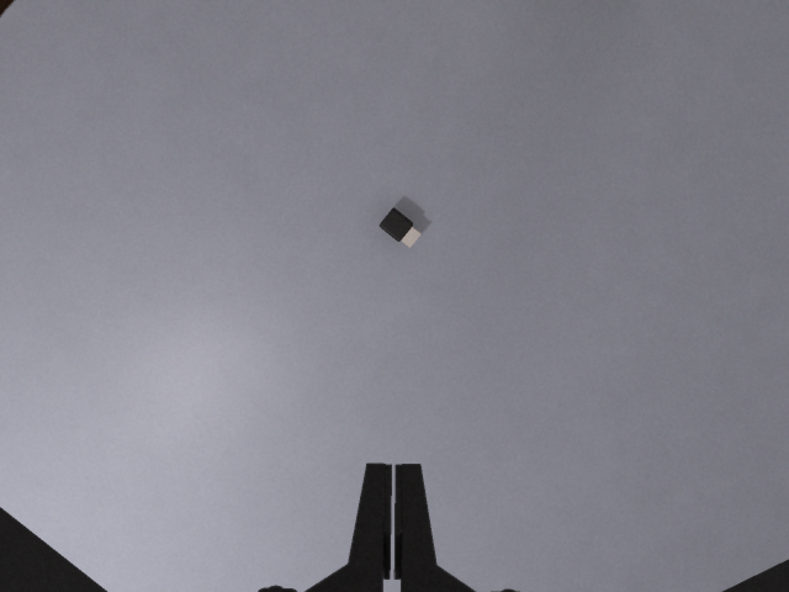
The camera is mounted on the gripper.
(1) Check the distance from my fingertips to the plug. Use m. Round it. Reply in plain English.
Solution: The distance separating the plug from the fingertips is 0.26 m.
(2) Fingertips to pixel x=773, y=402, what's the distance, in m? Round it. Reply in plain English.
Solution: Measured from the fingertips, pixel x=773, y=402 is 0.44 m away.
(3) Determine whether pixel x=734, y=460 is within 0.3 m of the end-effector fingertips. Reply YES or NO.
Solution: NO
